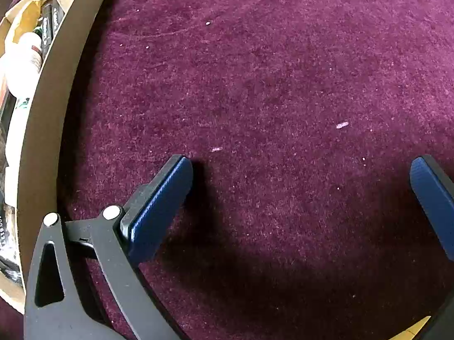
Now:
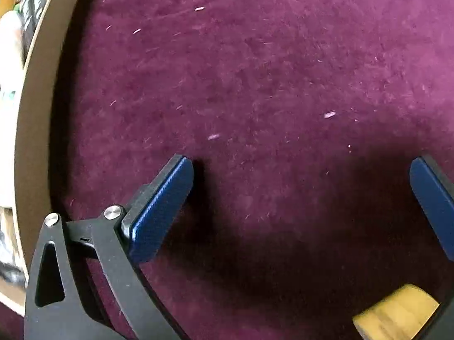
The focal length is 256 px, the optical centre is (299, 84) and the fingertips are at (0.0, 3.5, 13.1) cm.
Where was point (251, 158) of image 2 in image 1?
[255, 171]
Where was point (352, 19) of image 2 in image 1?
[366, 25]
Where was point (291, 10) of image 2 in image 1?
[303, 19]
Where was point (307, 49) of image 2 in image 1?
[318, 58]
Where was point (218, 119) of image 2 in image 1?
[222, 130]
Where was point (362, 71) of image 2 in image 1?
[377, 77]
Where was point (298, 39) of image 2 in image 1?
[309, 47]
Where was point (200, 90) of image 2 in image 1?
[205, 101]
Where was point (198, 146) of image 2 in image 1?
[201, 157]
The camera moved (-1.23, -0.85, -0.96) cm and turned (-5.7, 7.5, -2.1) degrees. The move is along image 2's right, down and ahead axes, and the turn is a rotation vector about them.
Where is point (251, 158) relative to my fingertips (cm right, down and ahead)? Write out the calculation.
Same point in image 1: (255, 171)
Lens distortion: small
Corrected for the turn = (255, 171) rotated by (5.7, -7.5, 2.1) degrees = (219, 143)
Disparity in x = 219 - 251 = -32 px
Pixels from centre = 219 - 299 = -80 px
Depth = (focal length × move right - pixels from centre × move ahead) / disparity = (256 × (-1.23) - (-80) × (-0.96)) / (-32) = (-314.88 - 76.8) / (-32) = -391.68 / (-32) = 12.2 cm
Right of the camera ≈ -2.4 cm
Down from the camera ≈ 3.7 cm
Offset = (right, down, depth) - fingertips = (-2.4, 3.7, 12.2) - (0.0, 3.5, 13.1) = (-2.4, 0.2, -0.9) cm
If I closed now, would that point be between the fingertips? maybe
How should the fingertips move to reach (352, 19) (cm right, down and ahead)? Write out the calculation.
Same point in image 1: (366, 25)
Lens distortion: small
Corrected for the turn = (366, 25) rotated by (5.7, -7.5, 2.1) degrees = (335, 1)
Disparity in y = 1 - 19 = -18 px
Pixels from centre = 1 - 84 = -83 px
Depth = (focal length × move down - pixels from centre × move ahead) / disparity = (256 × (-0.85) - (-83) × (-0.96)) / (-18) = (-217.6 - 79.68) / (-18) = -297.28 / (-18) = 16.5 cm
Right of the camera ≈ 3.6 cm
Down from the camera ≈ -4.4 cm
Offset = (right, down, depth) - fingertips = (3.6, -4.4, 16.5) - (0.0, 3.5, 13.1) = (3.6, -7.9, 3.4) cm
If I closed now, would that point be between the fingertips? no
